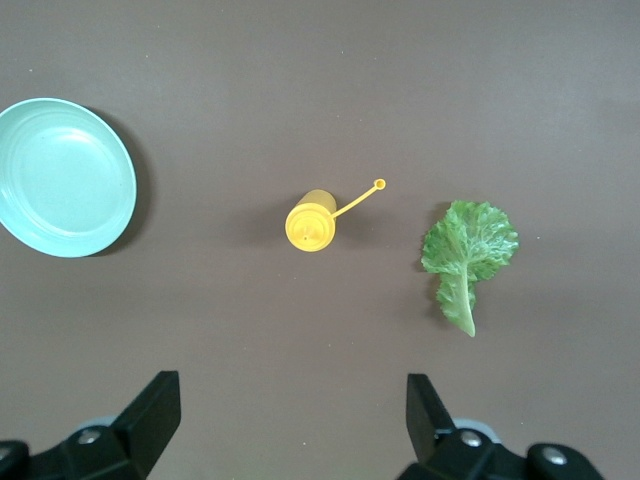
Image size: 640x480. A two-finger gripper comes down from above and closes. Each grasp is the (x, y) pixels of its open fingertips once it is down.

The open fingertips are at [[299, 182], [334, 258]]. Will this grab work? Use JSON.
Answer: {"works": true}

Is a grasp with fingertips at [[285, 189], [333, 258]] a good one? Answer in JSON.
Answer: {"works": true}

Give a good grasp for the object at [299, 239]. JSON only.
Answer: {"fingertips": [[273, 209], [348, 239]]}

